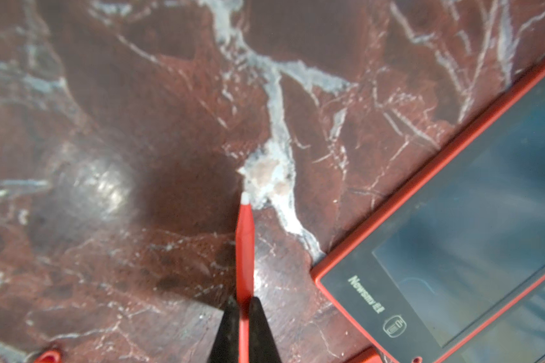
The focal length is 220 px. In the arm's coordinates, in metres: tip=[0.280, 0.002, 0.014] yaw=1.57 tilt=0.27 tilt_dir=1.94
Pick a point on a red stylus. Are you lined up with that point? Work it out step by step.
Red stylus: at (244, 234)
Going straight down, the gripper lands at: (241, 301)
Offset right in the picture: about 0.000 m
Offset up in the picture: about 0.035 m
Picture right, in the arm's axes = (cos(yaw), sin(yaw)) = (cos(1.57), sin(1.57)) = (0.001, 1.000)
Picture up, in the arm's axes = (-sin(yaw), cos(yaw)) = (-1.000, 0.001)
Move = offset right * picture right + offset up * picture up = 0.000 * (0.001, 1.000) + 0.035 * (-1.000, 0.001) = (-0.035, 0.000) m
New position = tip + move = (0.280, 0.002) + (-0.035, 0.000) = (0.245, 0.002) m
Length of the move = sqrt((-0.035)^2 + 0.000^2) = 0.035 m
Lined up (within 0.02 m)? 0.035 >= 0.02, so no
